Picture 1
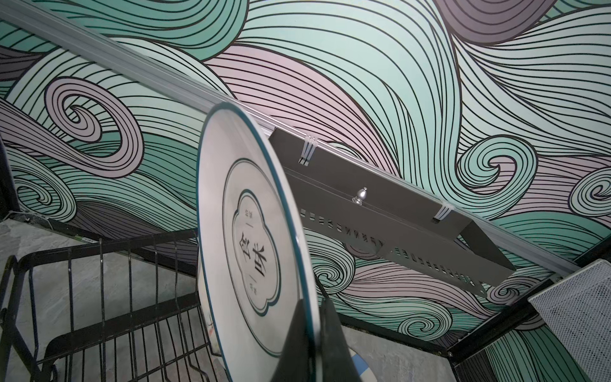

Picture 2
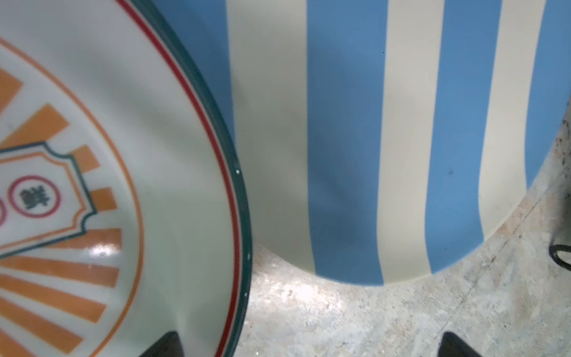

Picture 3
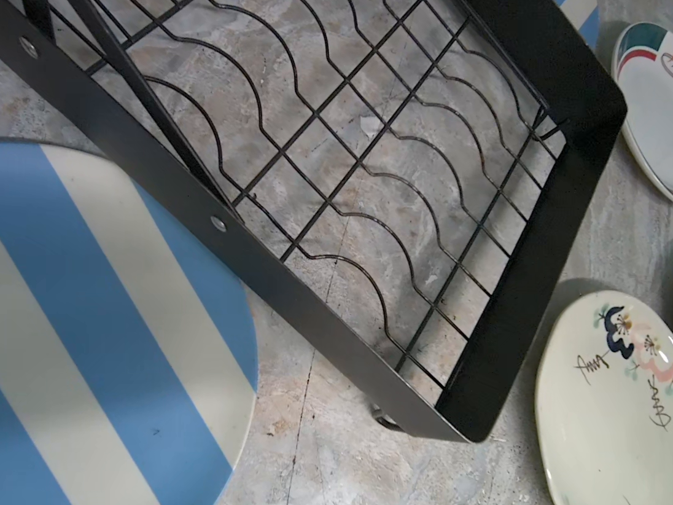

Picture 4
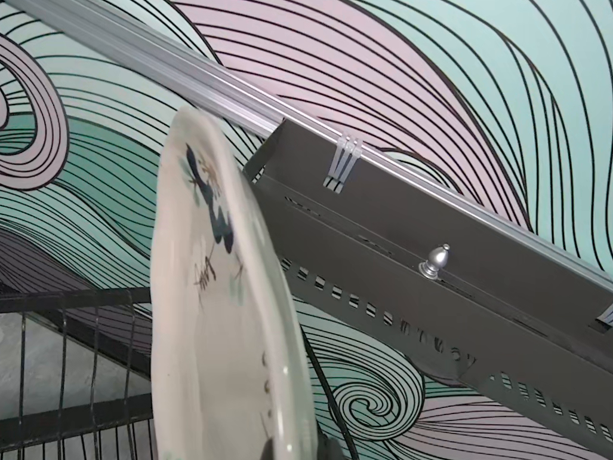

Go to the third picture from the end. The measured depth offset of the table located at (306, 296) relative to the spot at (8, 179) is four centimetres.
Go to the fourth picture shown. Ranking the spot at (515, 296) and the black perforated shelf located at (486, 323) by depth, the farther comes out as the spot at (515, 296).
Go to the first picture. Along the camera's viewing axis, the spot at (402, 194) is thirty-nine centimetres out.
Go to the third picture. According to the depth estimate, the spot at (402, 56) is thirty-two centimetres from the camera.
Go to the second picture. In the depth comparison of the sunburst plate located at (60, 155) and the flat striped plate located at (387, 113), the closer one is the sunburst plate.
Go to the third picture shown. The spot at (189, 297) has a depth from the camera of twenty-two centimetres.
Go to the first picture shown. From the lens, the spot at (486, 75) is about thirty-three centimetres away.
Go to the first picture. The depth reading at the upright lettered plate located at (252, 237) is fourteen centimetres.
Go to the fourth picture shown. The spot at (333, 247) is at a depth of twenty-five centimetres.
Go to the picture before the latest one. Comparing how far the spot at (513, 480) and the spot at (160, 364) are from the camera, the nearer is the spot at (160, 364).
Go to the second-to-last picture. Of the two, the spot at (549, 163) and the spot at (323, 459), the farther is the spot at (549, 163).
